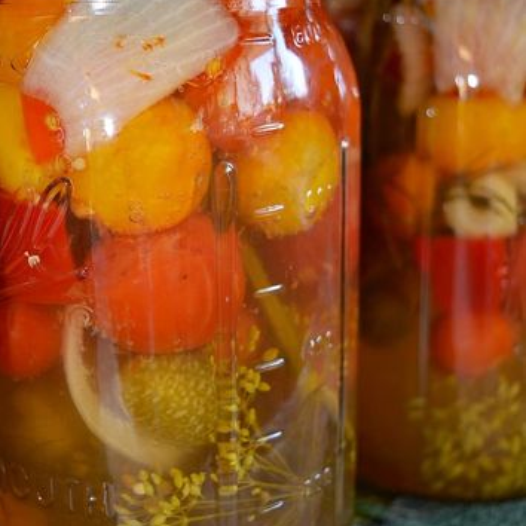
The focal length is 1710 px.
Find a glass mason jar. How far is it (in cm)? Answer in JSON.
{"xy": [140, 250], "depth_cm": 36.9}
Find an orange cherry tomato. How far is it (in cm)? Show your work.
Pixel: (167, 287)
Edges: (94, 306), (241, 268)
Size in pixels = √((241 − 94)² + (306 − 268)²) = 152 px
Real size ≈ 3.3 cm
Depth = focal length × real size ÷ size in pixels = 1710 × 3.3 ÷ 152 = 37.1 cm
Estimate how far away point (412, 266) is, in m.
0.452
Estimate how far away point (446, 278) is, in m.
0.449
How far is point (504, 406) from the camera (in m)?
0.455
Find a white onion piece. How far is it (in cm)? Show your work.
Pixel: (124, 55)
Edges: (42, 100), (219, 2)
Size in pixels = √((219 − 42)² + (100 − 2)²) = 202 px
Real size ≈ 4.3 cm
Depth = focal length × real size ÷ size in pixels = 1710 × 4.3 ÷ 202 = 36.4 cm
